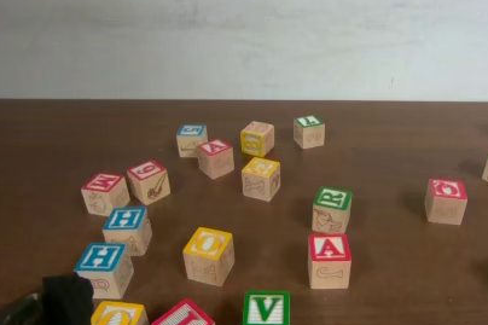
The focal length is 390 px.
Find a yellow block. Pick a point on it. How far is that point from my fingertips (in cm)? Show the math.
Where the fingertips would meet: at (280, 291), depth ≈ 9.5 cm
Yellow block: at (209, 241), depth ≈ 31.1 cm
Ahead = object depth - fingertip depth = 31.1 - 9.5 = 21.6 cm
Right of the fingertips ≈ -5.8 cm
Down from the fingertips ≈ 3.6 cm
Straight-line distance = sqrt(ahead^2 + right^2 + down^2) = sqrt(21.6^2 + (-5.8)^2 + 3.6^2) = 22.7 cm
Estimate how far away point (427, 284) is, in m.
0.310
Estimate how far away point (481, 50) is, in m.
0.578
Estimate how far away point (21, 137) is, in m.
0.527
